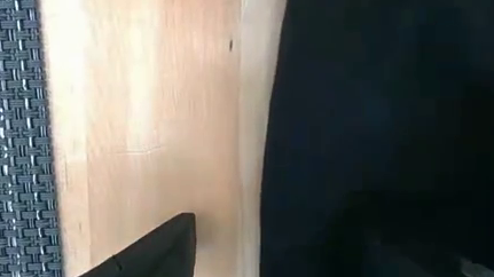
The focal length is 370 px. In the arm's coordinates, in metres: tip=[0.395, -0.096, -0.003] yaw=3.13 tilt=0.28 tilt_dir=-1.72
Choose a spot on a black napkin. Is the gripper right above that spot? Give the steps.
Black napkin: at (417, 101)
Going straight down, the gripper lands at: (270, 224)
Error right in the image ≈ 0.040 m
Error up in the image ≈ 0.035 m
Image right, in the arm's axes = (cos(yaw), sin(yaw)) = (cos(3.13), sin(3.13)) = (-1.000, 0.012)
Image up, in the arm's axes = (-sin(yaw), cos(yaw)) = (-0.012, -1.000)
Move = error right × image right + error up × image up = 0.040 × (-1.000, 0.012) + 0.035 × (-0.012, -1.000) = (-0.040, -0.035) m
Goal = tip + move = (0.395, -0.096) + (-0.040, -0.035) = (0.355, -0.131) m
Distance to move = √((-0.040)² + (-0.035)²) = 0.053 m
Lined up (within 0.02 m)? 0.053 ≥ 0.02, so no
